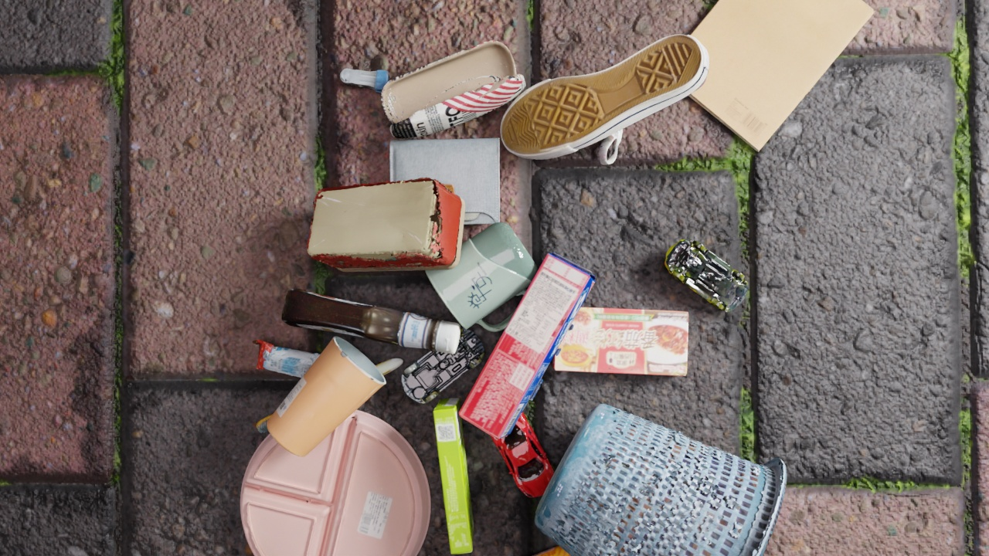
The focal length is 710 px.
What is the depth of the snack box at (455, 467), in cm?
79.8
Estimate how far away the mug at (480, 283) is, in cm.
80.5
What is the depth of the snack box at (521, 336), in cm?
78.6
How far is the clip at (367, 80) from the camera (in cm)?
84.3
